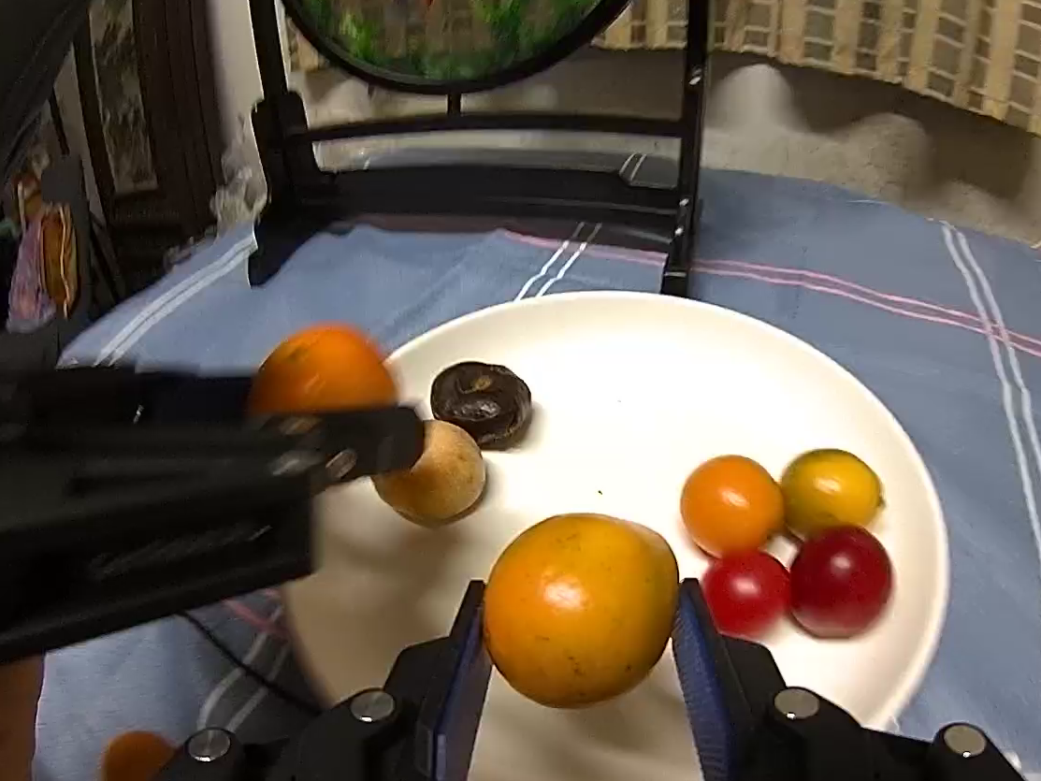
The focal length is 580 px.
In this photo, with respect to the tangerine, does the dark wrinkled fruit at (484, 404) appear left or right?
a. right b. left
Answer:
a.
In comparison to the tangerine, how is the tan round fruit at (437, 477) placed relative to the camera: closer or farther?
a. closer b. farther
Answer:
b.
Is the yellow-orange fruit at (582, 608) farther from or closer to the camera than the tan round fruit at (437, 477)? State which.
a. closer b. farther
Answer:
a.
